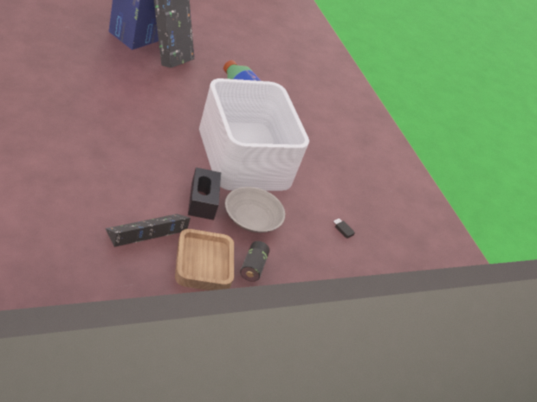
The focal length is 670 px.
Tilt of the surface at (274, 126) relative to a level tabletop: 90°
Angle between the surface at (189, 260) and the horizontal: 0°
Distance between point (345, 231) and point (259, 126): 299 millimeters
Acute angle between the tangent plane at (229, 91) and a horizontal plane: 90°
